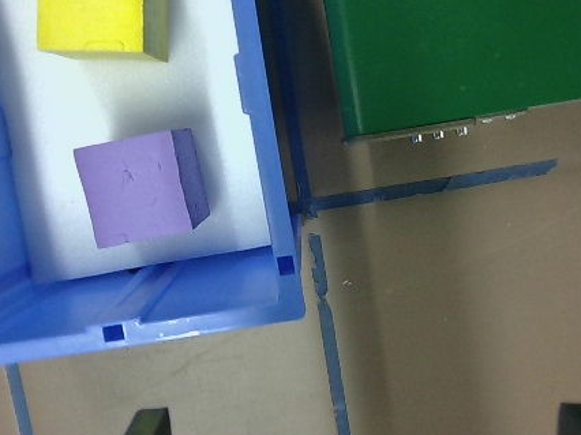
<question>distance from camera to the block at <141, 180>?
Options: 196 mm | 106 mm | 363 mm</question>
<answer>363 mm</answer>
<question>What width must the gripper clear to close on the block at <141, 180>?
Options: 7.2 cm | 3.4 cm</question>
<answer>7.2 cm</answer>
